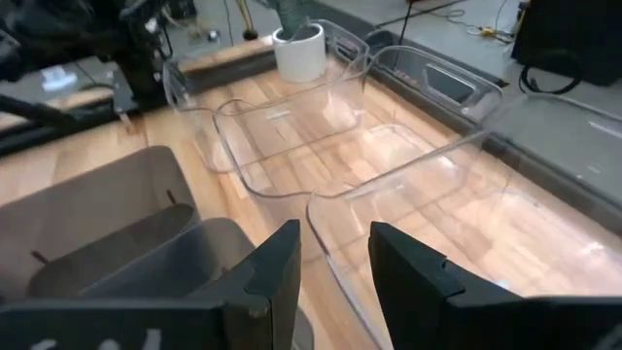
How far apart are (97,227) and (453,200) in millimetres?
395

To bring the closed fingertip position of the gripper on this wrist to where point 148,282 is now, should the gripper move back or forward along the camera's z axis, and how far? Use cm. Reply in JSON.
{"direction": "forward", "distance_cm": 14.6}

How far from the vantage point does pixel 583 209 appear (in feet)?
1.02

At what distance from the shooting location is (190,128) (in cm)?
50.4

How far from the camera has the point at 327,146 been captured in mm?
433

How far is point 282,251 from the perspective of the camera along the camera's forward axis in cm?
8.0

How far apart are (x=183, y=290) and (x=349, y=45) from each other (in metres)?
0.43

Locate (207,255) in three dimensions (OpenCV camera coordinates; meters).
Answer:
(-0.088, 0.068, 0.275)

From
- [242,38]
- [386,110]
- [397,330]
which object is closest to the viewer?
[397,330]

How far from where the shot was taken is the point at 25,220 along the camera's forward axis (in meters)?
0.31

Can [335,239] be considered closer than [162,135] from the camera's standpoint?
Yes

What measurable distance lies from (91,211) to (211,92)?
31.6 centimetres

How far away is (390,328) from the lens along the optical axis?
0.290 ft

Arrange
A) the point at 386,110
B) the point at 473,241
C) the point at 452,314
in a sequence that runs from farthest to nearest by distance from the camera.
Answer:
the point at 386,110
the point at 473,241
the point at 452,314

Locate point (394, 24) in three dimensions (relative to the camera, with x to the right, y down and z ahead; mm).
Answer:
(788, -1409, 2898)

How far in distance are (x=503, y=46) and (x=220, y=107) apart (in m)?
2.65

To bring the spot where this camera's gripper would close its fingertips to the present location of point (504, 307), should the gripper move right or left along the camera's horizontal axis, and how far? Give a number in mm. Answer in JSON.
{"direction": "right", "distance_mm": 18}

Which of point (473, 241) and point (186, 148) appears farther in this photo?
point (186, 148)

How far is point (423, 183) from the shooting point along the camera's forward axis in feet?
1.19

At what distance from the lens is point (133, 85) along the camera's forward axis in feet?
1.77

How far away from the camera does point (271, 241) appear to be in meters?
0.09

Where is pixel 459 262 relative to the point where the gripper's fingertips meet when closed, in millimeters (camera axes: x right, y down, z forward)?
(127, 59, 178)

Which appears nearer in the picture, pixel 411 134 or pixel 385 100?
pixel 411 134

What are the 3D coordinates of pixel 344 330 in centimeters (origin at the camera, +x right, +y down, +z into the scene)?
(2.9, 12.4, 25.6)

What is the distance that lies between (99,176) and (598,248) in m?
0.49

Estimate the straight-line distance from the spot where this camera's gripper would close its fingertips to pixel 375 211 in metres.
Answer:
0.24

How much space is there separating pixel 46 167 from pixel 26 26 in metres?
0.24
